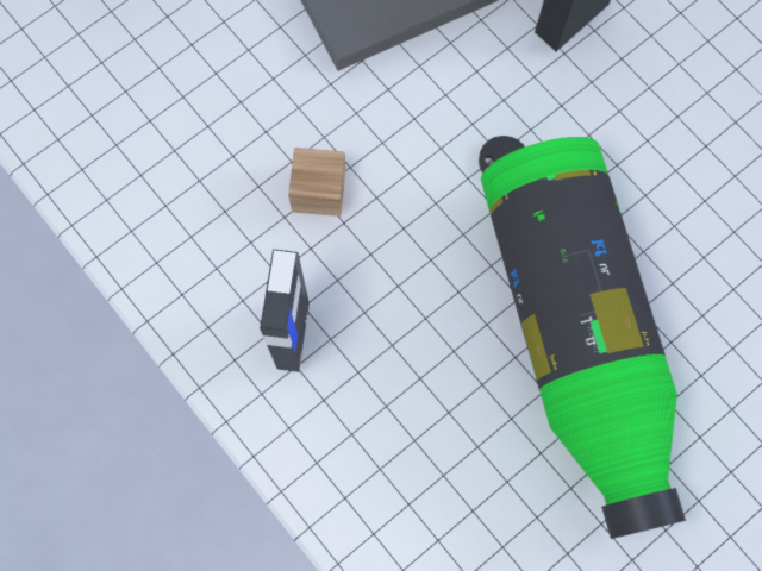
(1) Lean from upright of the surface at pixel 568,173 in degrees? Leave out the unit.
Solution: 82
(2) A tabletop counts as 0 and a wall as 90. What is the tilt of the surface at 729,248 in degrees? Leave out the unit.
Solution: 0
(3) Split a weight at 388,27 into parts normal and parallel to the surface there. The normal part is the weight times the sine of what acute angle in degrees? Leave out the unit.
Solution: 90
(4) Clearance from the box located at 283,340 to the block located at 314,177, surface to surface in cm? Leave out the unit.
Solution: 4.1
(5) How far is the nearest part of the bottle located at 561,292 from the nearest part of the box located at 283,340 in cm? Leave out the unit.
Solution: 8.3
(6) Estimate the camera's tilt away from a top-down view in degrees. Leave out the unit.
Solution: 16
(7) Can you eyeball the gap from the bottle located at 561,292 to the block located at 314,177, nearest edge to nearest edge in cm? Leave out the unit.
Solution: 5.9
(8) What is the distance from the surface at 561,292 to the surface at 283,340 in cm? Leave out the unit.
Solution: 11.0
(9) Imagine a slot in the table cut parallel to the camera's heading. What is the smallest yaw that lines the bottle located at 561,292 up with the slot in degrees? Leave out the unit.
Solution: 15
